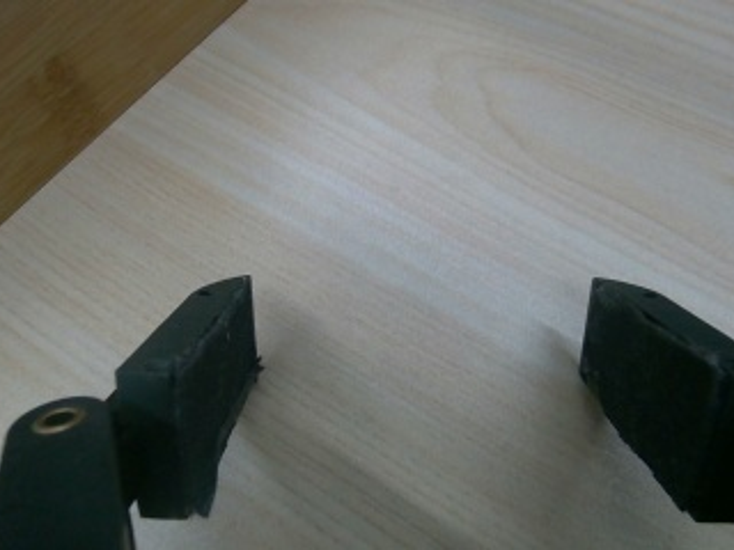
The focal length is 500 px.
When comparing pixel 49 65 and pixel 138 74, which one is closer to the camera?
pixel 49 65

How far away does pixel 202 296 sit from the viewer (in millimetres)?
81

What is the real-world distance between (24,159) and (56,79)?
2.0cm

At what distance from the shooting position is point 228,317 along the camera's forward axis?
76mm

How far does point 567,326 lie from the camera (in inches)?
4.28

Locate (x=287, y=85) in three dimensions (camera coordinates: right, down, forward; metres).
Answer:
(-0.022, -0.053, 0.140)

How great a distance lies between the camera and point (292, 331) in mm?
109

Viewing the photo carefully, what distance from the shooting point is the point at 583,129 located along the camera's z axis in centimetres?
13.1

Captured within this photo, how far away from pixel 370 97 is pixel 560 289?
0.237 ft

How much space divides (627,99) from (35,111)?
0.491 ft

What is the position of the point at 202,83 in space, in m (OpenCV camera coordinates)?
(-0.046, -0.054, 0.140)

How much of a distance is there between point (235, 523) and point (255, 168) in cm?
8.2

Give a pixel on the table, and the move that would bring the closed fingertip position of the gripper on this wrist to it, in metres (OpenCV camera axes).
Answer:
[531, 173], offset (0.031, -0.032, 0.014)

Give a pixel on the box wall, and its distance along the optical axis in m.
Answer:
[17, 104], 0.111 m

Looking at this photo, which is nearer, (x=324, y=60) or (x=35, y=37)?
(x=35, y=37)

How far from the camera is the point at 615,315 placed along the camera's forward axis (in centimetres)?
8.0

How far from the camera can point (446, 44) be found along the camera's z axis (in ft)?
0.477

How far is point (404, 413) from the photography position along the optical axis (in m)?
0.102

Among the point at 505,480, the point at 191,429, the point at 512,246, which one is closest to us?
the point at 191,429
